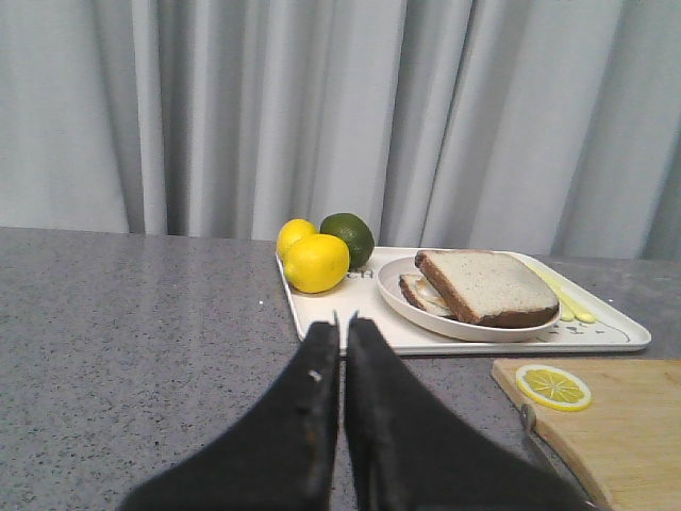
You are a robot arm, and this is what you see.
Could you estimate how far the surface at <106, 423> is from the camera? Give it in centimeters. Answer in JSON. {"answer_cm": 35.5}
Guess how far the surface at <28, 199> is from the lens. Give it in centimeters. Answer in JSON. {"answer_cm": 67.5}
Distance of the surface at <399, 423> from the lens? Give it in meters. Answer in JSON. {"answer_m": 0.075}
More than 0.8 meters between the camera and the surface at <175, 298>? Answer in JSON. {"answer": false}
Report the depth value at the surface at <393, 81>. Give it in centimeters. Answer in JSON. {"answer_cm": 70.0}
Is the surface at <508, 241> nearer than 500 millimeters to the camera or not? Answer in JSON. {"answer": false}
